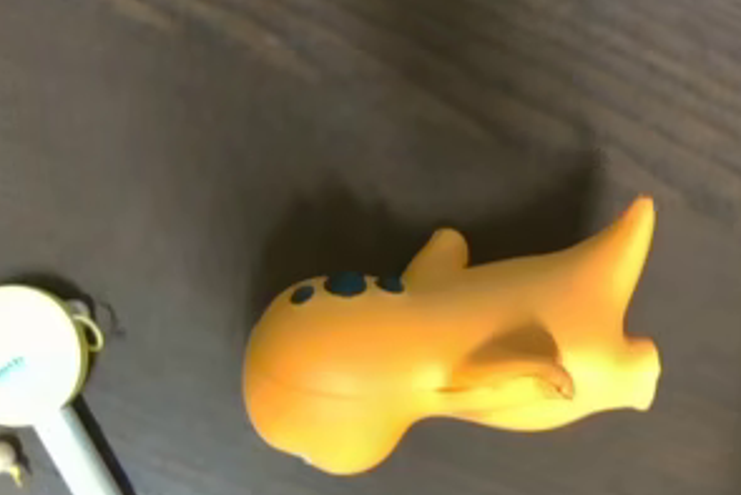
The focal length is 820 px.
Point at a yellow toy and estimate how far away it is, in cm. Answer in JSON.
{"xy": [486, 342], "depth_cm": 25.8}
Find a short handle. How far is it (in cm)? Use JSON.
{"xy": [61, 430], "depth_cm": 29.2}
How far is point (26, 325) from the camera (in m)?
0.29
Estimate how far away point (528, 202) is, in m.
0.33
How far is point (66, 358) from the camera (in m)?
0.29
